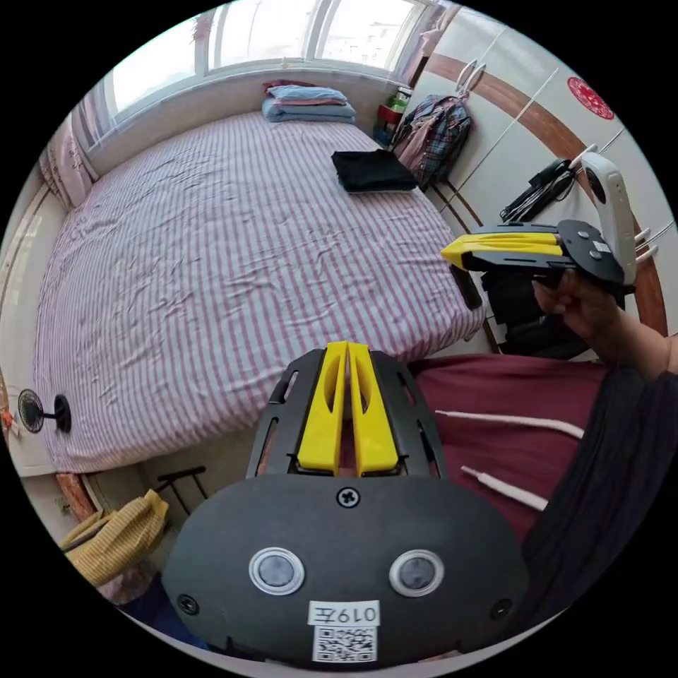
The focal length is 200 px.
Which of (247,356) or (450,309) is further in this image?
(450,309)

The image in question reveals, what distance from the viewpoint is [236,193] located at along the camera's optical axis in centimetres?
89.6

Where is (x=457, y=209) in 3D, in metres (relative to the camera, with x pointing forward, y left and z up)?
(1.691, -1.293, 1.509)

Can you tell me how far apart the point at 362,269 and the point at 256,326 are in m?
0.56

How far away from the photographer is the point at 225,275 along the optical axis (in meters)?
0.79

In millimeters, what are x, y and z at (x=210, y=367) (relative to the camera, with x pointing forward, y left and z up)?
(717, 540, -93)

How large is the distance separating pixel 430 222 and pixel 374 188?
16.45 inches

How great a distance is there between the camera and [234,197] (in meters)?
0.89

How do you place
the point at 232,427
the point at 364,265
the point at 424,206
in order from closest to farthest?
the point at 232,427 < the point at 364,265 < the point at 424,206

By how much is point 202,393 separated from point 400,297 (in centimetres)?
99.4

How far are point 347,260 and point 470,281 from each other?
2.514ft

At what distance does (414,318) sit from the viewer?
3.006 feet

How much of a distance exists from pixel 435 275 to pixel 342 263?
521mm

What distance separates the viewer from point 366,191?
1.03 meters

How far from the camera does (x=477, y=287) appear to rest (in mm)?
1065

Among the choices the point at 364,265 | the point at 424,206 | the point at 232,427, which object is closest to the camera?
the point at 232,427

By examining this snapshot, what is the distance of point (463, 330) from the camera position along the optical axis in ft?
3.40

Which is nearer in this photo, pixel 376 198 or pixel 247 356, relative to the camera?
pixel 247 356

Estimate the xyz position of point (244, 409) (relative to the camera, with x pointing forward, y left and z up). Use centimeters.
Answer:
(72.9, 39.3, -26.4)

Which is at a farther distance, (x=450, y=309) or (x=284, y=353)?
(x=450, y=309)

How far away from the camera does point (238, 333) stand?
2.506ft

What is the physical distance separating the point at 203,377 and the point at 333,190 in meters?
1.25

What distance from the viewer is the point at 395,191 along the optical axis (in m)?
1.08
